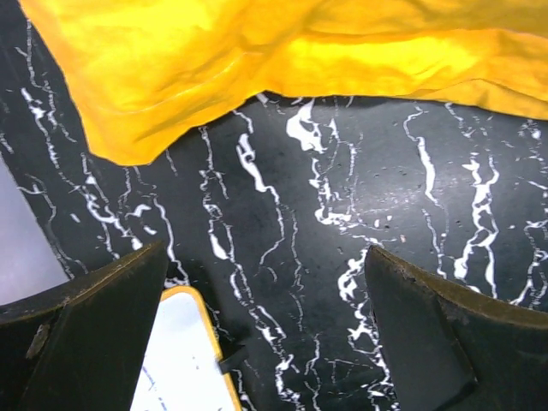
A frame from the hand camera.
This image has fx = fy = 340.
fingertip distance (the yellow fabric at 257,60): 12.0 cm
